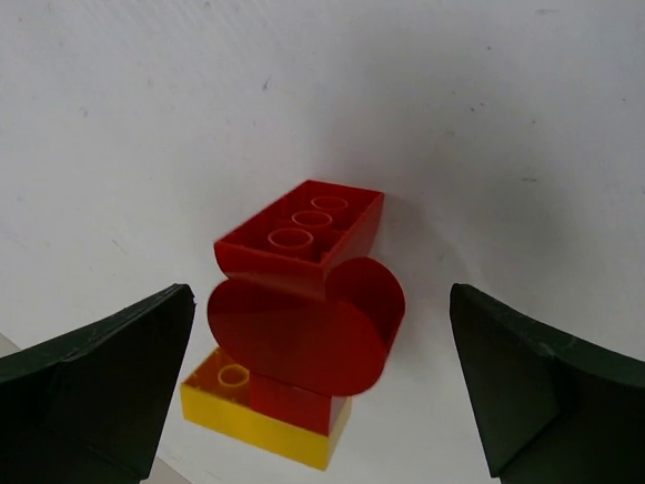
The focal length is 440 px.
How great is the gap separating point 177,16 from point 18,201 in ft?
0.578

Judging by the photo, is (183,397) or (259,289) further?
(183,397)

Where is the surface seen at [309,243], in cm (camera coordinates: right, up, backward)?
(-0.4, 0.0, -11.7)

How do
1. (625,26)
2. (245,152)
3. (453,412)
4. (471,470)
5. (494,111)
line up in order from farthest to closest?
(471,470) > (453,412) > (245,152) > (494,111) > (625,26)

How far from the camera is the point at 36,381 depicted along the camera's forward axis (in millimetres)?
76

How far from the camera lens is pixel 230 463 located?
0.407m

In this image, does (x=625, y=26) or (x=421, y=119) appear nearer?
(x=625, y=26)

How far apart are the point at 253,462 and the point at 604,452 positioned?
373mm

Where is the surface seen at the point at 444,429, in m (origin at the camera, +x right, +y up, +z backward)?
(0.068, -0.105, -0.239)

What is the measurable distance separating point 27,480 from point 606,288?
0.552 feet

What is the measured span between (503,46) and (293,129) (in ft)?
0.238

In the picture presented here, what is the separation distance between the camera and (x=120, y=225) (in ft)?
0.762

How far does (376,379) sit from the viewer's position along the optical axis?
5.23 inches

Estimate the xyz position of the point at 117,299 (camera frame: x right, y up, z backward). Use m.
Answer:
(-0.133, -0.037, -0.285)

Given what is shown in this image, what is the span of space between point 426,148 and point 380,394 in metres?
0.154

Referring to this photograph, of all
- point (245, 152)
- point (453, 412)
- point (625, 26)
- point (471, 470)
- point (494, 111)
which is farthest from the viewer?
point (471, 470)

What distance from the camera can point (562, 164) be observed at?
0.128 meters

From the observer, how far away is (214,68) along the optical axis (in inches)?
5.99

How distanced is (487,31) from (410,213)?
0.215 feet

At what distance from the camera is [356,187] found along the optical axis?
0.161m

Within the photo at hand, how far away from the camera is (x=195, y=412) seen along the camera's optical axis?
0.173 m

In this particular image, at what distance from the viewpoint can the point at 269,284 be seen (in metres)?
0.121

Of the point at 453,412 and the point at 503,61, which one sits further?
the point at 453,412
